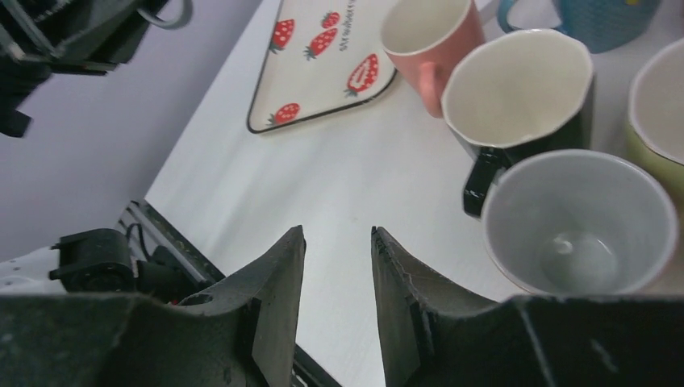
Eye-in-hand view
If the glossy ceramic pink mug at (x=431, y=31) stays put and the blue mug at (x=604, y=23) is nudged so they touch, which way is the blue mug at (x=604, y=23) nudged, right or left, as the camera sees it?
left

Does nudging the blue mug at (x=604, y=23) on its left side, as the camera sees it, move it closer or farther, relative to the glossy ceramic pink mug at (x=431, y=31)?
farther

